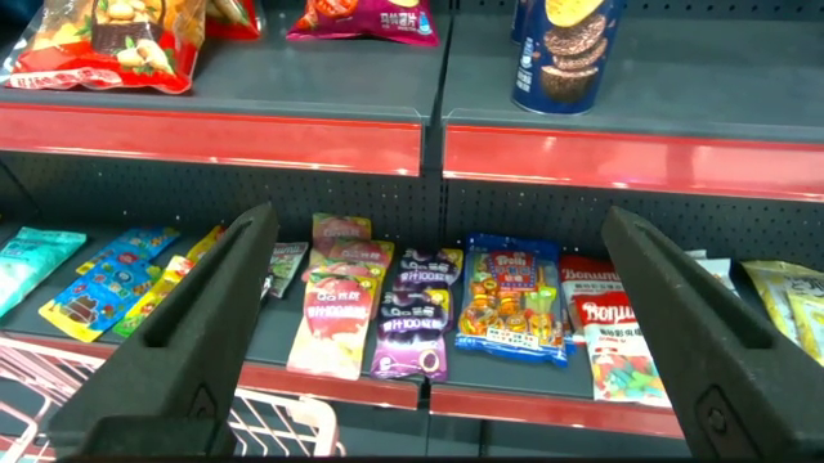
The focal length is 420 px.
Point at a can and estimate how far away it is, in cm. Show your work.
Location: (571, 26)
Opposite edges: (522, 46), (606, 61)
Span in pixels = √((606 − 522)² + (61 − 46)²) = 85 px
Actual span ≈ 6.1 cm
Distance = focal length × actual span ÷ span in pixels = 420 × 6.1 ÷ 85 = 30.1 cm
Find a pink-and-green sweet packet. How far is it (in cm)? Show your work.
Location: (395, 19)
Opposite edges: (295, 23), (433, 23)
Span in pixels = 433 − 295 = 138 px
Actual span ≈ 15.1 cm
Distance = focal length × actual span ÷ span in pixels = 420 × 15.1 ÷ 138 = 46.0 cm
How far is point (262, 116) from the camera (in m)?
0.338
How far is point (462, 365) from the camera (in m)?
0.608
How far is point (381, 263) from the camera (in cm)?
72.2
